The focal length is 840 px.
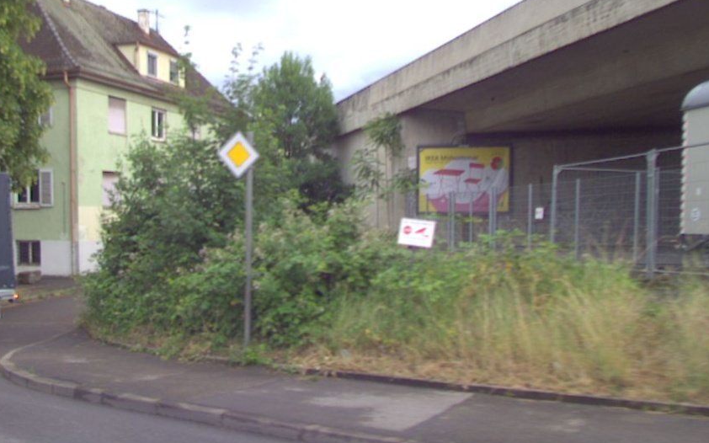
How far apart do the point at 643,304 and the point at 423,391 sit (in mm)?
2457

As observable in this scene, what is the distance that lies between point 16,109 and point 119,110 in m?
10.3

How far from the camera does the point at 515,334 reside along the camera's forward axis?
28.4 feet

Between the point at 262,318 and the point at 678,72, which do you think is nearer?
the point at 262,318

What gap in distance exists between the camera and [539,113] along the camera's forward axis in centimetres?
3017

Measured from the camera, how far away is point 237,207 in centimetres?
1298

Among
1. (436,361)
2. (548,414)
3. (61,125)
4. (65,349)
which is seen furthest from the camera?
(61,125)

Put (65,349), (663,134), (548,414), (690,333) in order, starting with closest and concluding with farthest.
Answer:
(548,414) < (690,333) < (65,349) < (663,134)

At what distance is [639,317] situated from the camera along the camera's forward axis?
29.0ft

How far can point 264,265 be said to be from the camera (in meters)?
11.7

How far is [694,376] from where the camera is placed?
759cm

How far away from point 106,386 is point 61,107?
74.3 feet

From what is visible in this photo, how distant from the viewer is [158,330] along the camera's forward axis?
1256 centimetres

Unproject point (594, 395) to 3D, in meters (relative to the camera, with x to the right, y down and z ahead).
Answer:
(2.06, 1.49, 7.73)

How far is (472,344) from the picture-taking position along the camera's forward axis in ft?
29.1

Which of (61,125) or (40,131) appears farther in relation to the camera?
(61,125)

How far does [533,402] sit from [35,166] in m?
26.0

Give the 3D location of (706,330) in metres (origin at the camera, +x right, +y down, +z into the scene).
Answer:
(3.15, 0.98, 8.21)

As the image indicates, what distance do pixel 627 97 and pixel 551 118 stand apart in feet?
15.0

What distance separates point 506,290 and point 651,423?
2946 mm

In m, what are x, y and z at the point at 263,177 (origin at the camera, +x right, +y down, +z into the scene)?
(-1.44, -0.68, 13.26)

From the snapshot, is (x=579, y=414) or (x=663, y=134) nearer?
(x=579, y=414)

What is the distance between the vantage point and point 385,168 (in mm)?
38416
